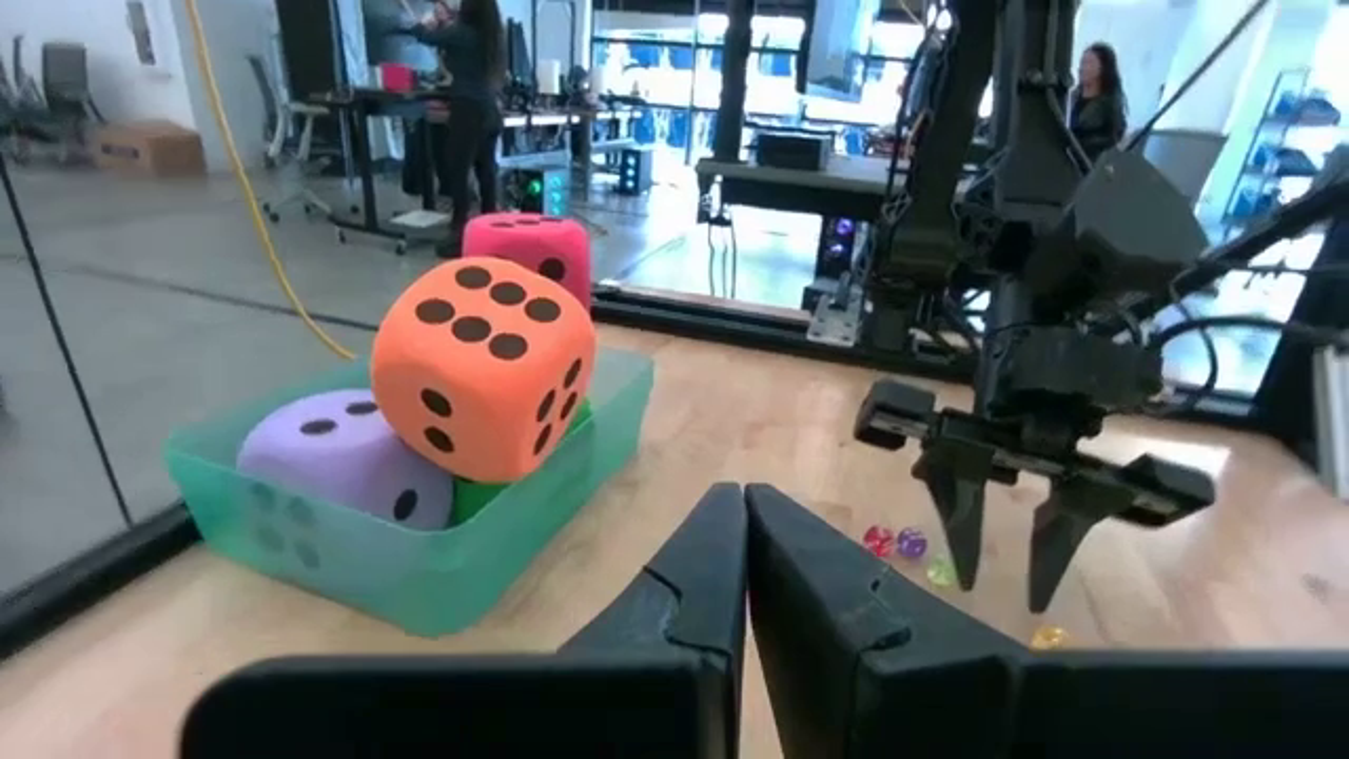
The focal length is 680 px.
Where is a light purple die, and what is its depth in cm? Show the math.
Location: (325, 450)
Endpoints: (262, 422), (451, 478)
Size in the image = sqrt((451 - 262)^2 + (478 - 422)^2) = 197 px
Physical size: about 9.8 cm
Depth = focal length * physical size / size in the image = 680 * 9.8 / 197 = 33.8 cm
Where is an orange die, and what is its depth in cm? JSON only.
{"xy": [485, 340], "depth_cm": 29.3}
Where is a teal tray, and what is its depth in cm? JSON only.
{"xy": [428, 580], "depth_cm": 30.2}
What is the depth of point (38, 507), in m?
1.643
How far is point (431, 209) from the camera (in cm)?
420.9
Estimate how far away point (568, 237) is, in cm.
43.6
